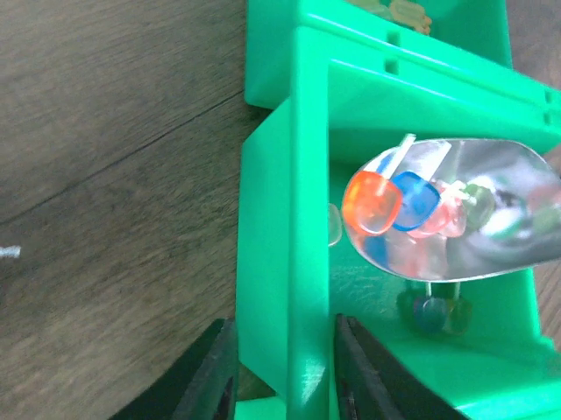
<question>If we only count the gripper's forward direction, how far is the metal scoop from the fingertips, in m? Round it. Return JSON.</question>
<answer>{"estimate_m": 0.08}</answer>
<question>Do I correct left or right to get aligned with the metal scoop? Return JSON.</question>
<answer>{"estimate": "right"}</answer>
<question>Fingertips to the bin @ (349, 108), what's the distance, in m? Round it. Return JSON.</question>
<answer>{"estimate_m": 0.09}</answer>
